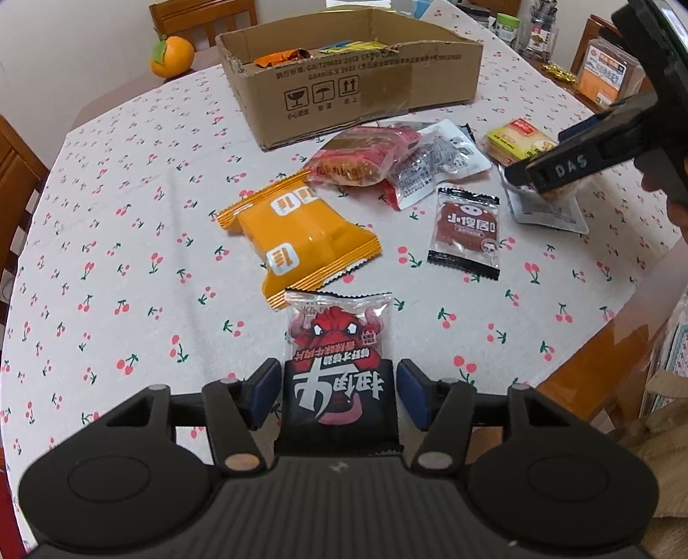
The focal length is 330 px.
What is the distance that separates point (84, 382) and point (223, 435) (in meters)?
0.173

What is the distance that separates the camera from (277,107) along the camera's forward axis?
239 mm

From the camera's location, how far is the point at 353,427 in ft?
0.381

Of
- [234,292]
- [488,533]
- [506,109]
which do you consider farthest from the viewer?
[506,109]

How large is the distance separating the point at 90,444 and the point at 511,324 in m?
0.201

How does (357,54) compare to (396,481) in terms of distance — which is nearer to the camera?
(396,481)

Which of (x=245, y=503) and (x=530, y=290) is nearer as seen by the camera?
(x=245, y=503)

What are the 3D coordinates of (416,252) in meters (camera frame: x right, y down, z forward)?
(0.046, -0.017, 0.206)

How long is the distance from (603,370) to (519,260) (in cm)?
9.5

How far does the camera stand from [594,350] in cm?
16.2

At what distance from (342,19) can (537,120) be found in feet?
1.058

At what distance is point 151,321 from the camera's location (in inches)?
7.22

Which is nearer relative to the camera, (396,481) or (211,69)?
(396,481)

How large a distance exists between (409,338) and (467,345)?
3.4 cm

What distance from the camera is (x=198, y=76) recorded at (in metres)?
0.414

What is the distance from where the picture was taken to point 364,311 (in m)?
0.156

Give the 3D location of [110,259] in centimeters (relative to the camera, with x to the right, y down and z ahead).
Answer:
(-18.6, -1.7, 21.4)

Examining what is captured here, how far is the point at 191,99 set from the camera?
359 mm

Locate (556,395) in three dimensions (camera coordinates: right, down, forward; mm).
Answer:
(121, 65, 150)

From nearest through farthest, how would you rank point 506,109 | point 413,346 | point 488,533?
point 488,533 < point 413,346 < point 506,109

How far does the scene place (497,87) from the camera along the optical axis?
0.358 meters

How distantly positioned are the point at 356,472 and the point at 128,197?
1.009 ft

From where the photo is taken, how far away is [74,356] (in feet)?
0.552
